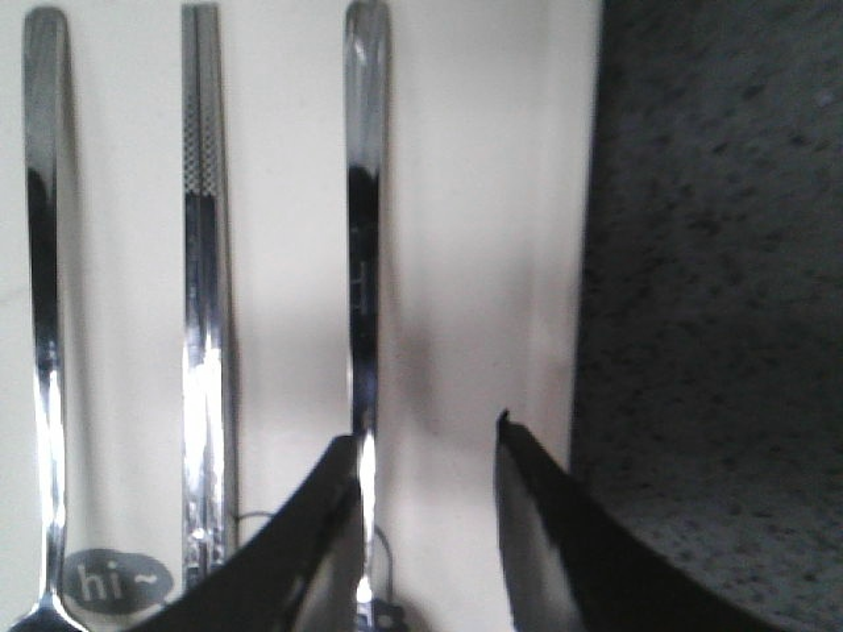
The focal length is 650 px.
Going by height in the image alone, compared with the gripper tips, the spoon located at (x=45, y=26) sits higher.
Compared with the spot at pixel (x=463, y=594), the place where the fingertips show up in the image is higher.
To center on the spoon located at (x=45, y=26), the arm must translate left.
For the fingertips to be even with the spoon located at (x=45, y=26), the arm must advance 6 centimeters.
